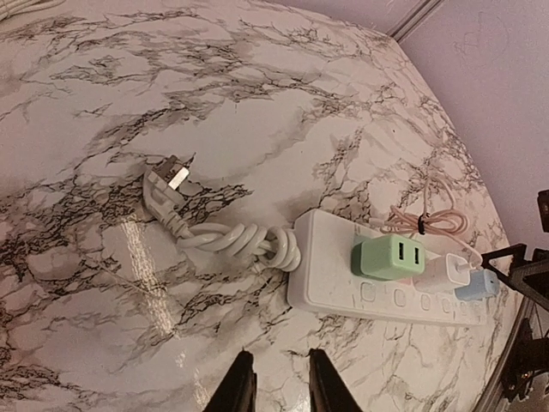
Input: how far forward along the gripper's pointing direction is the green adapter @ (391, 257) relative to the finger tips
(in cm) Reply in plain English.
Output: Approx. 9.9 cm.
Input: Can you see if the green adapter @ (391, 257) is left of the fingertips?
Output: no
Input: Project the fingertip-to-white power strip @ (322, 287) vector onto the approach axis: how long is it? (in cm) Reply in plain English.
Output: Roughly 10.2 cm ahead of the tips.
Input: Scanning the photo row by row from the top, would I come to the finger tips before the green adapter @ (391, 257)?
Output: No.
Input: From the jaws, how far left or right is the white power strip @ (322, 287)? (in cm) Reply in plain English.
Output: About 3.0 cm right.
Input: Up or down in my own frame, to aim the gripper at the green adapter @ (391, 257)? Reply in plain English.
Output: Shift down.
